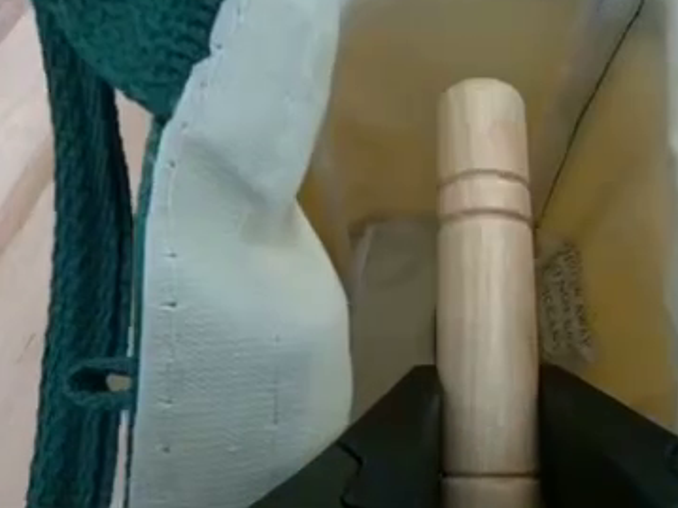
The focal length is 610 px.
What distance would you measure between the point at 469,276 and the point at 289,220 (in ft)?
0.108

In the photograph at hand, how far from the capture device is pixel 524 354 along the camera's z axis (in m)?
0.092

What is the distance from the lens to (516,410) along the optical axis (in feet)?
0.290

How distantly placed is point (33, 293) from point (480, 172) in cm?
16.0

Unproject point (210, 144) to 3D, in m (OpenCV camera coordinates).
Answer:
(-0.014, -0.012, 0.072)

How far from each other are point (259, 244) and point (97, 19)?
0.102 feet

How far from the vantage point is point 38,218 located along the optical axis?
221mm

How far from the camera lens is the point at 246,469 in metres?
0.071

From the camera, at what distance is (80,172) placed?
0.092 meters

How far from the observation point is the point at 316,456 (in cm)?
7.4

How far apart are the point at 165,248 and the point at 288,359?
19 mm

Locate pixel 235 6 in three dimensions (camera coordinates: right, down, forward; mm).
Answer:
(-12, -30, 79)

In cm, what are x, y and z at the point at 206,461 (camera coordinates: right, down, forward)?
(-1.5, 2.3, 7.0)

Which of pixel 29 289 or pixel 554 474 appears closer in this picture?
pixel 554 474

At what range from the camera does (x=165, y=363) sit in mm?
68

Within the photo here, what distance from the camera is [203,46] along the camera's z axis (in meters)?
0.075

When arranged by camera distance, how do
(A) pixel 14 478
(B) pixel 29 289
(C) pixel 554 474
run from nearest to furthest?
(C) pixel 554 474 < (A) pixel 14 478 < (B) pixel 29 289

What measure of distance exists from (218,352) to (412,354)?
0.407ft

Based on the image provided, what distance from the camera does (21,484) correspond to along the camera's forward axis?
0.178m

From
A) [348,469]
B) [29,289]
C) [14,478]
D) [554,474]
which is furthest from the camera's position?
[29,289]

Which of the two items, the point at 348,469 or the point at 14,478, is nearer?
the point at 348,469

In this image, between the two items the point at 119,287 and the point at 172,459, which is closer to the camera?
the point at 172,459

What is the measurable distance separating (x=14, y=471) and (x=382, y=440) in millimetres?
146
